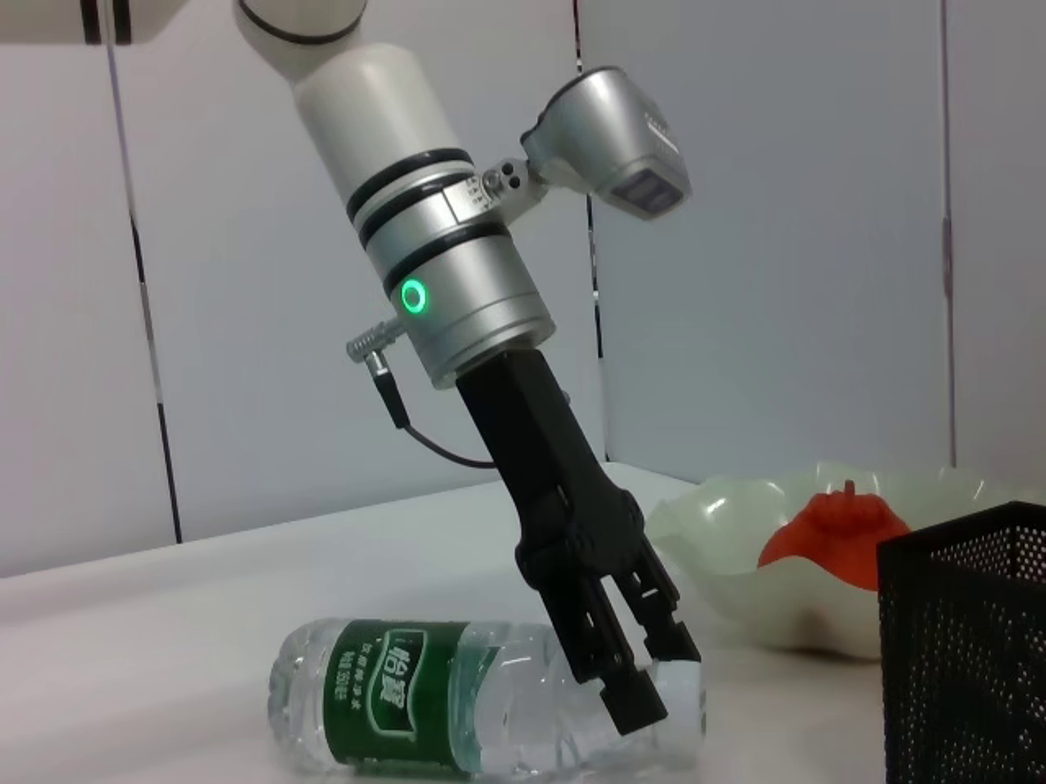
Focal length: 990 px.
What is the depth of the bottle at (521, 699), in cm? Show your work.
True size ≈ 17.5 cm
Opposite edges: (270, 695), (703, 703)
Apparent size = √((703 - 270)² + (703 - 695)²) = 433 px
Depth = focal length · true size / apparent size = 990 · 17.5 / 433 = 40.0 cm
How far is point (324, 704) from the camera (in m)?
0.398
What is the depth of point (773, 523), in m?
0.619
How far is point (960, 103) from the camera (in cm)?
58.1
